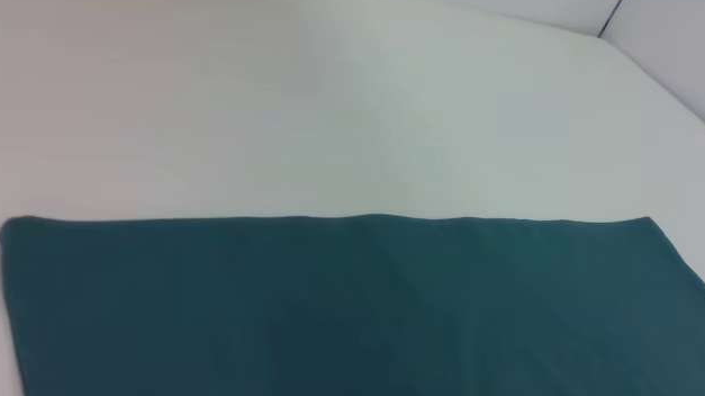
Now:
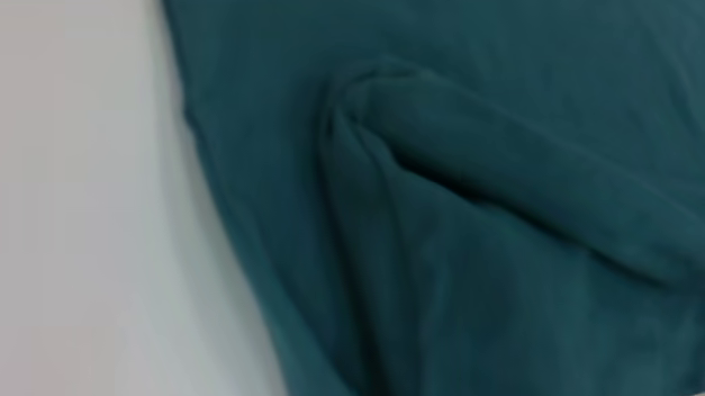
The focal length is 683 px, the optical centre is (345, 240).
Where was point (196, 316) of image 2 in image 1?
out of view
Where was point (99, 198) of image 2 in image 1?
out of view
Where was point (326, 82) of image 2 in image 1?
out of view
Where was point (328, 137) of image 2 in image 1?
out of view
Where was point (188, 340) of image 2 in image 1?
out of view
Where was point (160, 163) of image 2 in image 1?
out of view
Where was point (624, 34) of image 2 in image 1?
out of view
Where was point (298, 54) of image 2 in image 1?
out of view
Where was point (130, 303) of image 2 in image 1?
out of view
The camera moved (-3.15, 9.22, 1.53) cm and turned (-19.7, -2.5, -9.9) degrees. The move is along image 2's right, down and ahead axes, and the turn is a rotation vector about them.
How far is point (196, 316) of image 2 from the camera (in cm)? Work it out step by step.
Same point in image 1: out of view, so can't triangulate
Depth ~ 22.1 cm
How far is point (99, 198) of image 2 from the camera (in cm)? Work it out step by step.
Same point in image 1: out of view, so can't triangulate
Depth ~ 22.4 cm
